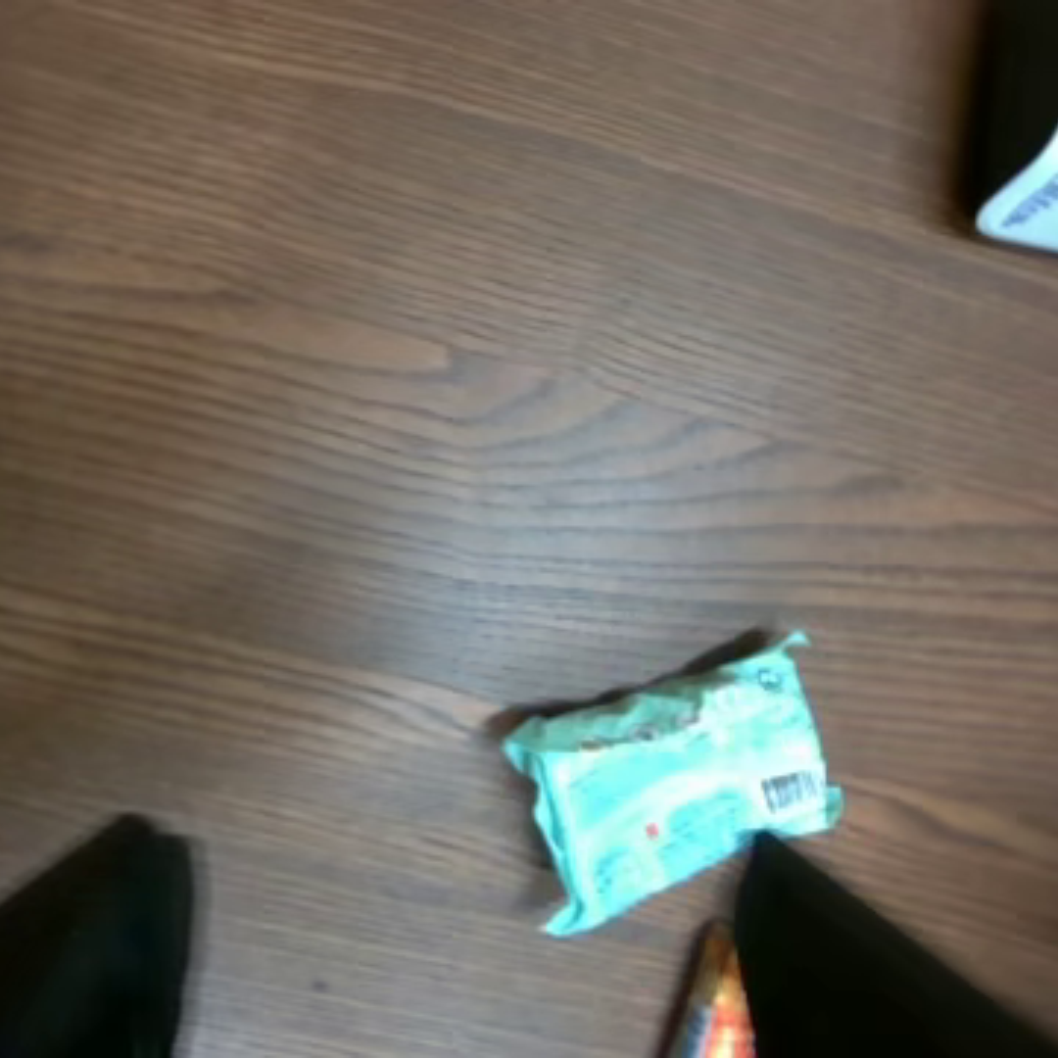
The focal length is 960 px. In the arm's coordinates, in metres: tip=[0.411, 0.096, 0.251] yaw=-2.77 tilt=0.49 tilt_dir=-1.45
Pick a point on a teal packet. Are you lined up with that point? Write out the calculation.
Teal packet: at (677, 768)
Spot straight below the gripper: (359, 636)
Error right in the picture ≈ 0.112 m
Error up in the picture ≈ -0.045 m
Picture right, in the arm's axes = (cos(yaw), sin(yaw)) = (cos(-2.77), sin(-2.77)) = (-0.932, -0.363)
Picture up, in the arm's axes = (-sin(yaw), cos(yaw)) = (0.363, -0.932)
Move = error right * picture right + error up * picture up = 0.112 * (-0.932, -0.363) + (-0.045) * (0.363, -0.932) = (-0.121, 0.001) m
New position = tip + move = (0.411, 0.096) + (-0.121, 0.001) = (0.290, 0.097) m
Length of the move = sqrt((-0.121)^2 + 0.001^2) = 0.121 m
Lined up (within 0.02 m)? 0.121 >= 0.02, so no
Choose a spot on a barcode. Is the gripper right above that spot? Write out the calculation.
Barcode: at (789, 789)
Spot straight below the gripper: (359, 636)
Error right in the picture ≈ 0.159 m
Error up in the picture ≈ -0.054 m
Picture right, in the arm's axes = (cos(yaw), sin(yaw)) = (cos(-2.77), sin(-2.77)) = (-0.932, -0.363)
Picture up, in the arm's axes = (-sin(yaw), cos(yaw)) = (0.363, -0.932)
Move = error right * picture right + error up * picture up = 0.159 * (-0.932, -0.363) + (-0.054) * (0.363, -0.932) = (-0.168, -0.007) m
New position = tip + move = (0.411, 0.096) + (-0.168, -0.007) = (0.243, 0.089) m
Length of the move = sqrt((-0.168)^2 + (-0.007)^2) = 0.168 m
Lined up (within 0.02 m)? 0.168 >= 0.02, so no
